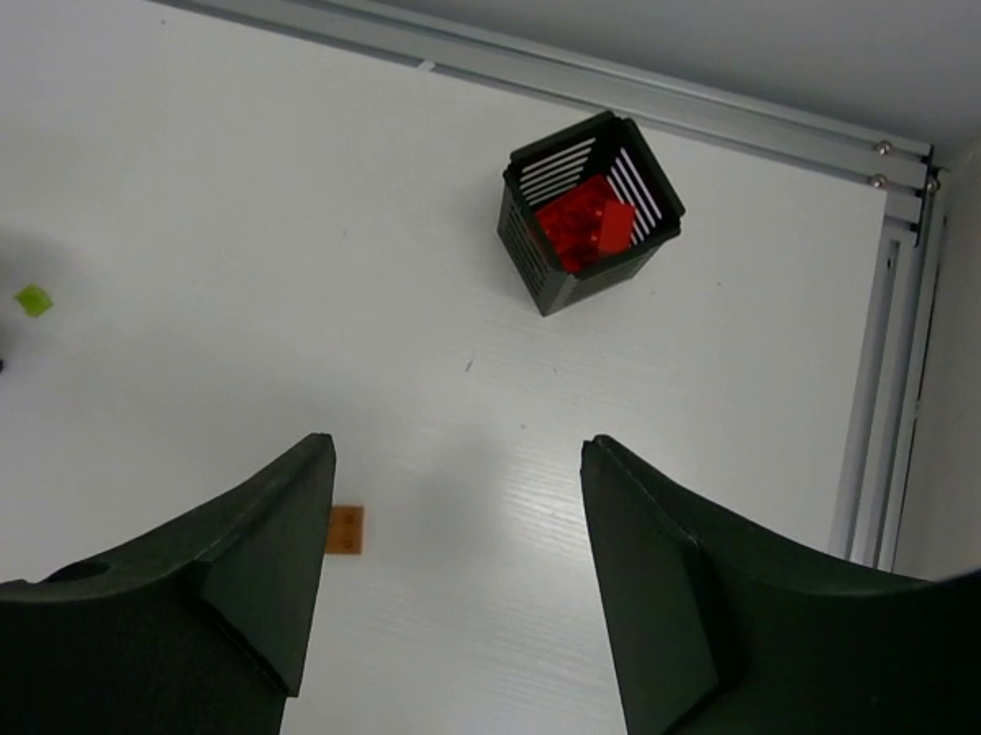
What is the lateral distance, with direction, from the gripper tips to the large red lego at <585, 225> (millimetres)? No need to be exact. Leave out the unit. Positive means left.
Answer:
-82
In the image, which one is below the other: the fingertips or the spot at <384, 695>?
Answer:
the spot at <384, 695>
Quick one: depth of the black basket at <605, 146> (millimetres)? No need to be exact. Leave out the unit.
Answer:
405
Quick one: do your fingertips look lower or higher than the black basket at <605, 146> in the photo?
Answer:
lower
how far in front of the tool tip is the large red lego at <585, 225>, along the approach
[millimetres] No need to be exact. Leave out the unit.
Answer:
259
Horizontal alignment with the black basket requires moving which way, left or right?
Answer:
right
